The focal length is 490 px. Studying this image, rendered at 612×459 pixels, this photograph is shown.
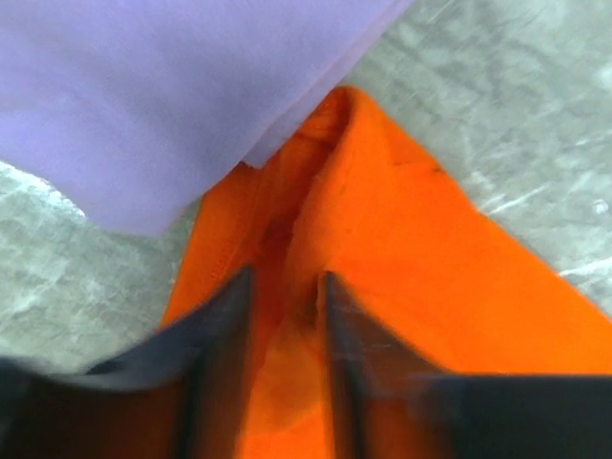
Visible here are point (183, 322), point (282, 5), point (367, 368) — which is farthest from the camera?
point (282, 5)

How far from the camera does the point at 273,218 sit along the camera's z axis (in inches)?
6.94

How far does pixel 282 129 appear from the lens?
5.82 inches

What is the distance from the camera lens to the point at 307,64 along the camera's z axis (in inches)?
5.04

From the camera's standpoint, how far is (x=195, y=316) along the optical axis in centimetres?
10.3

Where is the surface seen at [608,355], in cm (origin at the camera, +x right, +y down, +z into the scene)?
(15.7, 6.5, 25.1)

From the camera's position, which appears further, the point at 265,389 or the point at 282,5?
the point at 265,389

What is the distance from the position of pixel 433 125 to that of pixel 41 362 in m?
0.18

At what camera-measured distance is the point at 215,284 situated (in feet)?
0.60

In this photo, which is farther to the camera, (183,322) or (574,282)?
(574,282)

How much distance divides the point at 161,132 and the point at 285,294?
72 mm

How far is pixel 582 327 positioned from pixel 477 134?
0.12 m

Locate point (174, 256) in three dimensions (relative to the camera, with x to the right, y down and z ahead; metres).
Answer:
(-0.049, 0.010, 0.184)

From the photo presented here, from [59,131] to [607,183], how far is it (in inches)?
8.80

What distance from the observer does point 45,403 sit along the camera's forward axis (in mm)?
38

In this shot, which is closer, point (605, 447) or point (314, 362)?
point (605, 447)

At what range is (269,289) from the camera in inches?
7.01

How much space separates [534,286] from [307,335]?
0.376 feet

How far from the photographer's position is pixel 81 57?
11.7cm

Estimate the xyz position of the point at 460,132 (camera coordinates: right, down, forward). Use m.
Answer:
(0.062, -0.039, 0.194)

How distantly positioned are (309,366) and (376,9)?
0.13m

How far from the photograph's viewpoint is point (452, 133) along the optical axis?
193 mm

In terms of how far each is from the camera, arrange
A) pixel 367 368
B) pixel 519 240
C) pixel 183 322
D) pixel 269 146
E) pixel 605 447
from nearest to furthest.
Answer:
pixel 605 447, pixel 367 368, pixel 183 322, pixel 269 146, pixel 519 240
